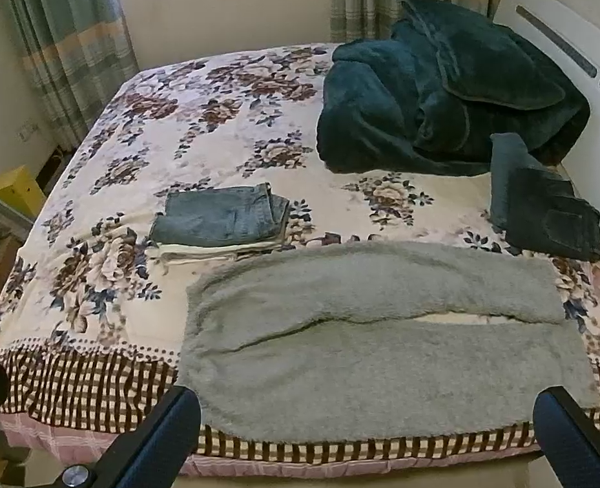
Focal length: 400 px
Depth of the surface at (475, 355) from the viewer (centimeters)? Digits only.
70
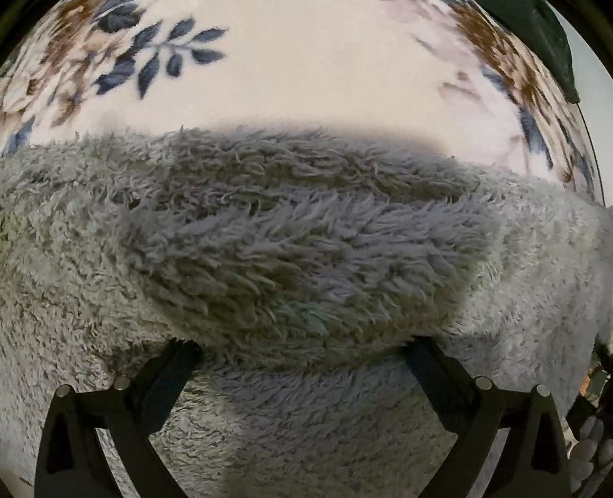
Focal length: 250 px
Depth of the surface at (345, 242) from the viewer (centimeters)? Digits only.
9
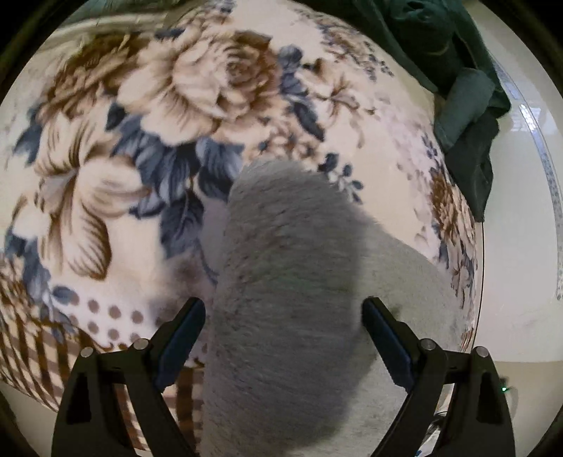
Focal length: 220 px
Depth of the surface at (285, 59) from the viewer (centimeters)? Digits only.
22
